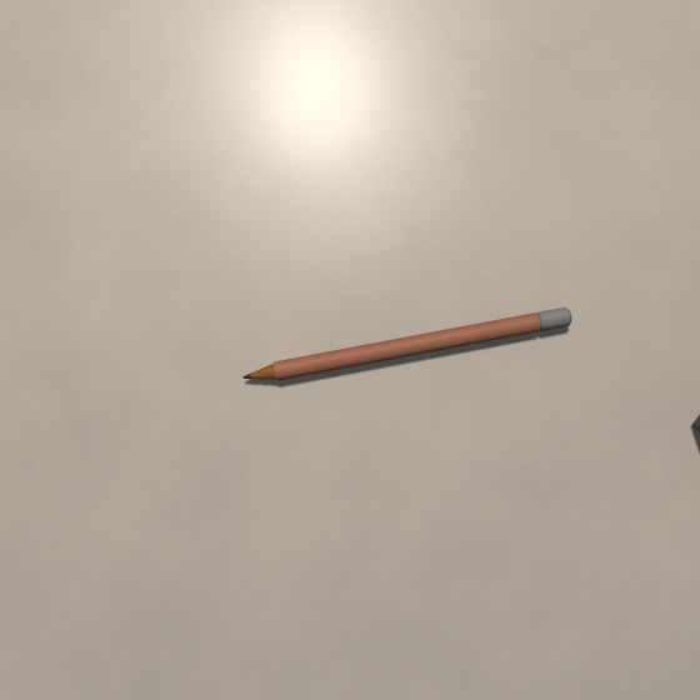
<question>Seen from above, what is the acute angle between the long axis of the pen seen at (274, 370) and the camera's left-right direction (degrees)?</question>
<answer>Approximately 11°.</answer>
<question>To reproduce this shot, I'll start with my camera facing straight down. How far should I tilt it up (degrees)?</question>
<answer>Approximately 3°.</answer>
